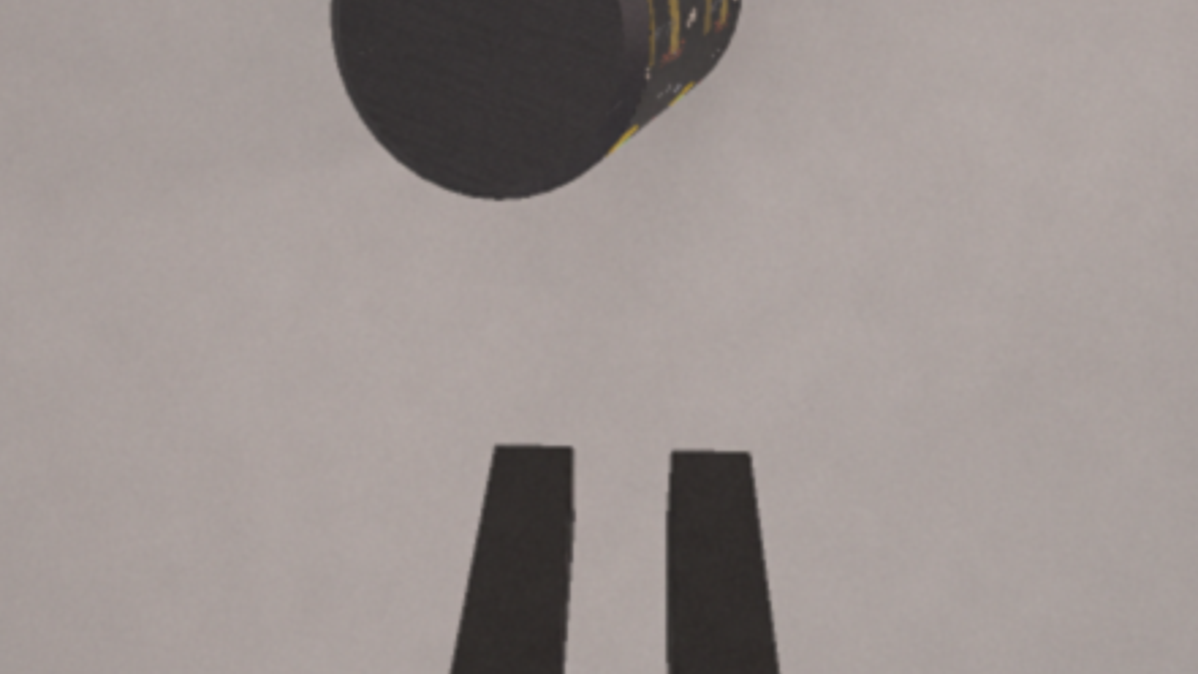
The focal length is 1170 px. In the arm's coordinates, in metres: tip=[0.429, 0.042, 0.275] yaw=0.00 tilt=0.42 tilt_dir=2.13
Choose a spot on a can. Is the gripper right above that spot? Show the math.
Can: at (528, 14)
Spot straight below the gripper: (809, 134)
Gap right in the image: about -0.044 m
Gap up in the image: about 0.042 m
Image right, in the arm's axes = (cos(yaw), sin(yaw)) = (cos(0.00), sin(0.00)) = (1.000, 0.000)
Image up, in the arm's axes = (-sin(yaw), cos(yaw)) = (0.000, 1.000)
Move = gap right * image right + gap up * image up = -0.044 * (1.000, 0.000) + 0.042 * (0.000, 1.000) = (-0.044, 0.042) m
Target = tip + move = (0.429, 0.042) + (-0.044, 0.042) = (0.385, 0.084) m
Length of the move = sqrt((-0.044)^2 + 0.042^2) = 0.061 m
Lined up (within 0.02 m)? 0.061 >= 0.02, so no
